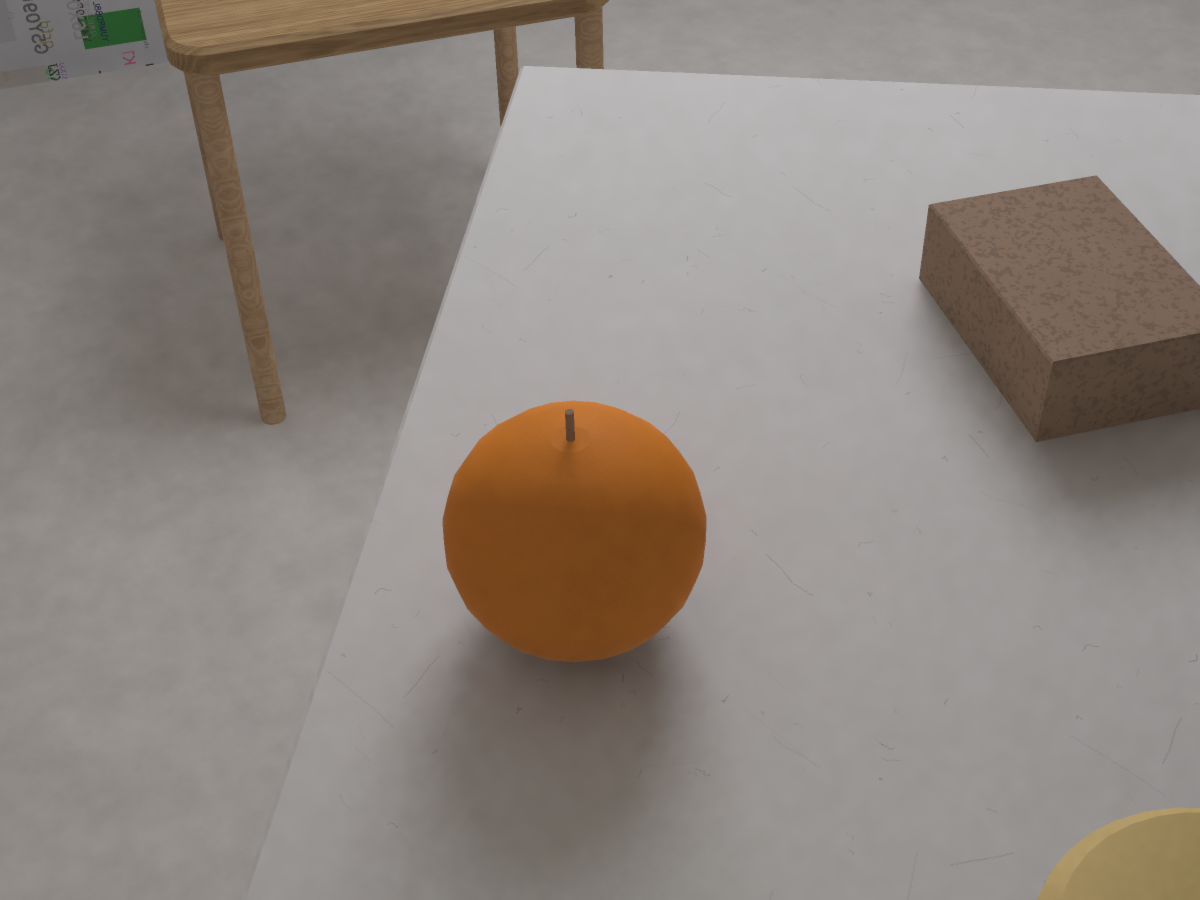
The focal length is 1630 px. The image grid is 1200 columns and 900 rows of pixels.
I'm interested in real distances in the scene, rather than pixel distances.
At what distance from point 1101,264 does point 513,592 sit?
0.859ft

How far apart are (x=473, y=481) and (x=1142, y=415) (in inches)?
9.81

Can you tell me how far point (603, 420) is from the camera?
18.42 inches

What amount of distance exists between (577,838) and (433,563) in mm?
116

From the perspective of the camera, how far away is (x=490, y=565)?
1.487 ft

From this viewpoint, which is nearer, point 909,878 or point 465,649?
point 909,878

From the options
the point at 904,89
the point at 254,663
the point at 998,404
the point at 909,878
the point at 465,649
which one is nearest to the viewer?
the point at 909,878

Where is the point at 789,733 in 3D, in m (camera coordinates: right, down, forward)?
(0.055, 0.082, 0.470)

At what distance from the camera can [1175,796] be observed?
0.451m

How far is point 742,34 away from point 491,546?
2136 mm

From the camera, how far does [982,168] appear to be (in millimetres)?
695

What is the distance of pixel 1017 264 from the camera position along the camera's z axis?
22.86 inches

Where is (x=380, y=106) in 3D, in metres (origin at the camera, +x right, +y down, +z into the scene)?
(-0.315, -0.493, 2.331)

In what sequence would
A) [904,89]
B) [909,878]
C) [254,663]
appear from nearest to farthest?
[909,878], [904,89], [254,663]

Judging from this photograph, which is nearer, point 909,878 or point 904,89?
point 909,878

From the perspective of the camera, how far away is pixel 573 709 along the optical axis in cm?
47.9

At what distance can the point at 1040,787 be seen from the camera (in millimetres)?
454

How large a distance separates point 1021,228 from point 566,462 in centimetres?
23.4

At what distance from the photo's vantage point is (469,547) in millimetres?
458

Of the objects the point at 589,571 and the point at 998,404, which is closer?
the point at 589,571

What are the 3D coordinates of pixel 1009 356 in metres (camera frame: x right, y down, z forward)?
(0.143, -0.033, 0.569)

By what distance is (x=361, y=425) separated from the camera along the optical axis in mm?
1806
